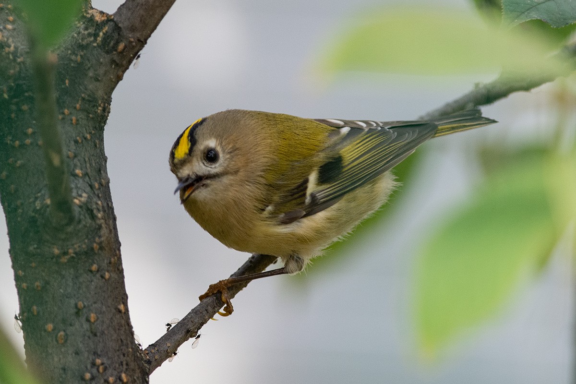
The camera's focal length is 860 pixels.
[INFO] distance between pixel (263, 246) and the bird at (293, 178): 0.9 inches
[INFO] pixel (236, 127) to pixel (528, 188) dist: 5.1 inches
[INFO] pixel (528, 188) range from camera: 4.4 inches
[INFO] the bird observed depth: 9.0 inches
